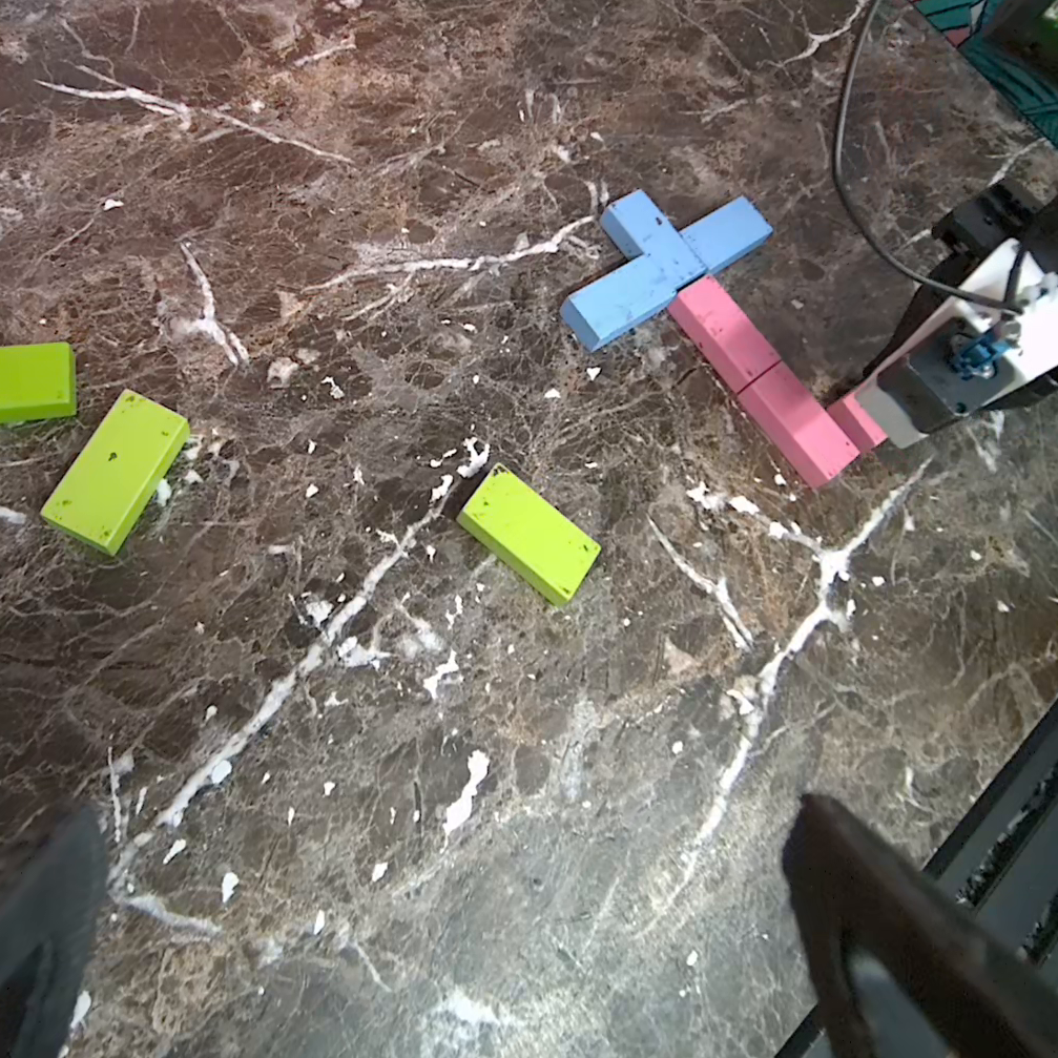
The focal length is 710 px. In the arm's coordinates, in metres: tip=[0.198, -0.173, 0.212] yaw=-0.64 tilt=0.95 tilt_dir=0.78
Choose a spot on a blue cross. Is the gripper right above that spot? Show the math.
Blue cross: at (672, 257)
Going straight down, the gripper lands at: (335, 823)
Error right in the image: about 0.175 m
Error up in the image: about 0.267 m
Image right, in the arm's axes = (cos(yaw), sin(yaw)) = (cos(-0.64), sin(-0.64)) = (0.802, -0.597)
Image up, in the arm's axes = (-sin(yaw), cos(yaw)) = (0.597, 0.802)
Move = error right * image right + error up * image up = 0.175 * (0.802, -0.597) + 0.267 * (0.597, 0.802) = (0.300, 0.110) m
Goal = tip + move = (0.198, -0.173) + (0.300, 0.110) = (0.498, -0.063) m
Distance to move = sqrt(0.300^2 + 0.110^2) = 0.320 m
Lined up (within 0.02 m)? 0.320 >= 0.02, so no
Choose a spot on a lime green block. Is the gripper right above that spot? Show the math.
Lime green block: at (511, 520)
Going straight down, the gripper lands at: (335, 823)
Error right in the image: about 0.072 m
Error up in the image: about 0.113 m
Image right, in the arm's axes = (cos(yaw), sin(yaw)) = (cos(-0.64), sin(-0.64)) = (0.802, -0.597)
Image up, in the arm's axes = (-sin(yaw), cos(yaw)) = (0.597, 0.802)
Move = error right * image right + error up * image up = 0.072 * (0.802, -0.597) + 0.113 * (0.597, 0.802) = (0.125, 0.048) m
Goal = tip + move = (0.198, -0.173) + (0.125, 0.048) = (0.323, -0.125) m
Distance to move = sqrt(0.125^2 + 0.048^2) = 0.134 m
Lined up (within 0.02 m)? 0.134 >= 0.02, so no
